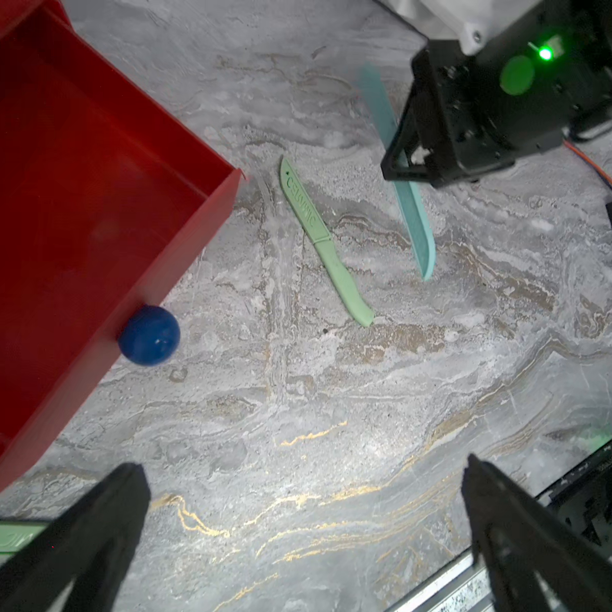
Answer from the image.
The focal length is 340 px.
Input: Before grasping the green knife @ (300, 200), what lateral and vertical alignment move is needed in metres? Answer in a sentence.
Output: In the plane perpendicular to the gripper's axis, the tool must move to align with the green knife @ (300, 200) by 0.007 meters left and 0.011 meters up.
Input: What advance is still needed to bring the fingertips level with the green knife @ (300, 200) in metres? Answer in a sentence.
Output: The fingertips would draw even with the green knife @ (300, 200) after a forward move of 0.267 meters.
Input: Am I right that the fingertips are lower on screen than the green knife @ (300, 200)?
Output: Yes.
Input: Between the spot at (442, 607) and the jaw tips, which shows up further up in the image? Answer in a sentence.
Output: In the image, the jaw tips appear further up.
